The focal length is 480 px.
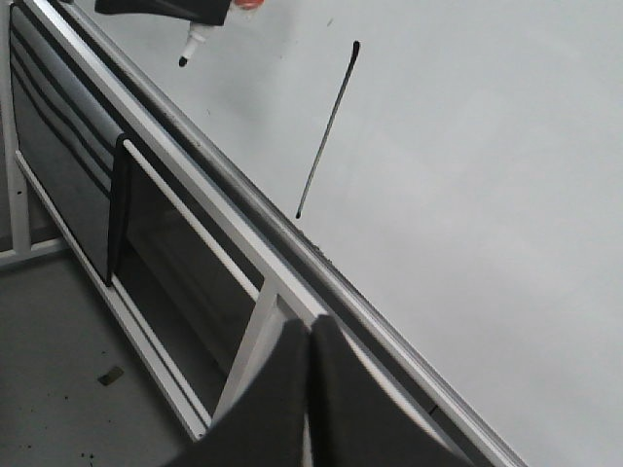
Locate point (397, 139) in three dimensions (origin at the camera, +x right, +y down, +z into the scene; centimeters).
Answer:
(5.4, -5.5, 31.4)

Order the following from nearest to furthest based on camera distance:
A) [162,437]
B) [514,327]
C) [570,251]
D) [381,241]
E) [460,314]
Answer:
[570,251] < [514,327] < [460,314] < [381,241] < [162,437]

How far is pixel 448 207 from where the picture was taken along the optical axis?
0.300 m

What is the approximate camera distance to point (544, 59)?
9.48 inches

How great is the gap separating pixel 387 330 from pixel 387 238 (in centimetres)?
7.4

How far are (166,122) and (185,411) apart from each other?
423mm

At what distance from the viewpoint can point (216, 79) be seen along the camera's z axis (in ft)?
1.434

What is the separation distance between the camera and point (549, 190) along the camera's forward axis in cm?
25.5

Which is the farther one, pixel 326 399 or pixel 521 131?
pixel 521 131

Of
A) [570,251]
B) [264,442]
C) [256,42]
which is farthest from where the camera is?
[256,42]

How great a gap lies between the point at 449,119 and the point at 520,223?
0.073 metres

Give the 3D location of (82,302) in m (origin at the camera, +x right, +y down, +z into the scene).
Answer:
(-0.594, 0.200, 1.224)

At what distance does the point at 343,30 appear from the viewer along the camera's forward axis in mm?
324

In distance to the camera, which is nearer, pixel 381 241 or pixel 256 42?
pixel 381 241

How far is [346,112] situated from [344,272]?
0.126 m

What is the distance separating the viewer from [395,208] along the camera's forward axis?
32.9cm

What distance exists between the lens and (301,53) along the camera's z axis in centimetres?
35.5

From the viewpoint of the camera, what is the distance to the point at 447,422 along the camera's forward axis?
1.168 ft

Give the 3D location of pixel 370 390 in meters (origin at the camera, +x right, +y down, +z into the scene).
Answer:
(0.009, 0.028, 0.080)

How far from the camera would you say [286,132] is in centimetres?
38.7

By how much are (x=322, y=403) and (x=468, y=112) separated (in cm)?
22.9

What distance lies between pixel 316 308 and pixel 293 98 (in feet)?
0.592

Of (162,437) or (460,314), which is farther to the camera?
(162,437)
